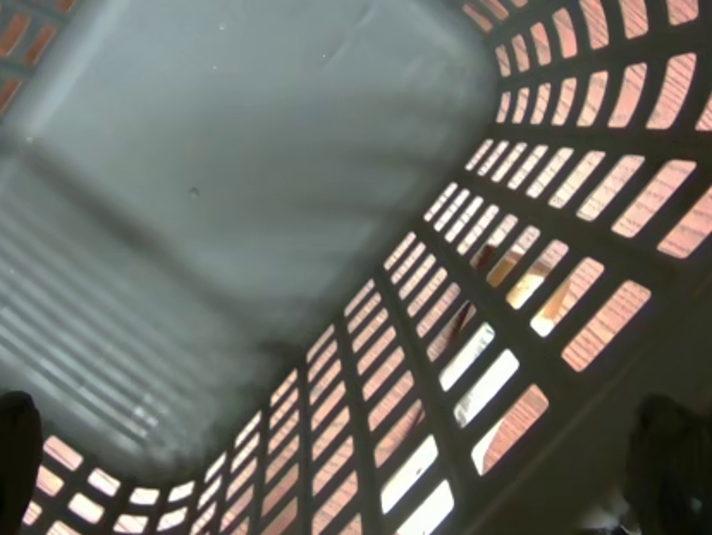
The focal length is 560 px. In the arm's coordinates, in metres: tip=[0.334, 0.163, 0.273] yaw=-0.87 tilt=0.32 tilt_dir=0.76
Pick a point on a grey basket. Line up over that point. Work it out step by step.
Grey basket: pixel (635, 245)
Spot straight below the gripper: (332, 225)
Offset right in the image ≈ 0.084 m
Offset up in the image ≈ 0.022 m (measured parallel to the ground, though from here the point appears below the landing spot)
Image right, in the arm's axes = (cos(yaw), sin(yaw)) = (cos(-0.87), sin(-0.87)) = (0.645, -0.764)
Image up, in the arm's axes = (-sin(yaw), cos(yaw)) = (0.764, 0.645)
Move = offset right · image right + offset up · image up = 0.084 · (0.645, -0.764) + 0.022 · (0.764, 0.645) = (0.071, -0.050) m
Target = tip + move = (0.334, 0.163) + (0.071, -0.050) = (0.405, 0.113) m
Length of the move = √(0.071² + (-0.050)²) = 0.087 m
Lined up already (within 0.02 m)? 0.087 ≥ 0.02, so no
